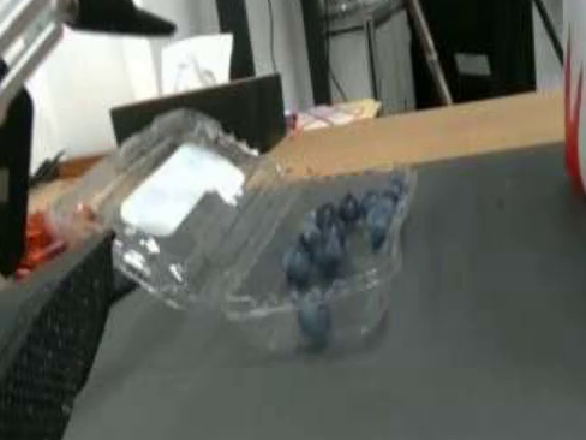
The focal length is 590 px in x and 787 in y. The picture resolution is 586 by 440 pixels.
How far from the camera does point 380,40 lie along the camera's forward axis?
2024 mm

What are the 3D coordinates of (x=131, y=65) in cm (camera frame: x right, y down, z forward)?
(-24.8, -17.8, 90.2)

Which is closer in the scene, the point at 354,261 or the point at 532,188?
the point at 354,261

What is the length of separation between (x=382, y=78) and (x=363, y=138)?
1.332 metres

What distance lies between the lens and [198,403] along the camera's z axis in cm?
30.2

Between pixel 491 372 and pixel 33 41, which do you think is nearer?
pixel 33 41

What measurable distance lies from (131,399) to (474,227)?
252 mm

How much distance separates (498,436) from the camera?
0.753ft

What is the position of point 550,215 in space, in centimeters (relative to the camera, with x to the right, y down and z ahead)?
(18.4, -0.2, 41.0)

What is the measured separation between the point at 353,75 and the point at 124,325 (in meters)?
1.542

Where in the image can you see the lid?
(178, 198)

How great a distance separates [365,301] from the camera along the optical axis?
330mm

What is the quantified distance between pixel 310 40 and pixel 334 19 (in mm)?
353

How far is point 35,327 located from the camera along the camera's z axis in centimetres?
9.1

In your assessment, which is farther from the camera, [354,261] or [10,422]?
[354,261]

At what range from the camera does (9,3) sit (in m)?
0.227

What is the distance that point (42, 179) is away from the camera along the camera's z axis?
932 mm

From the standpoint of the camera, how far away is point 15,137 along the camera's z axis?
0.238 metres
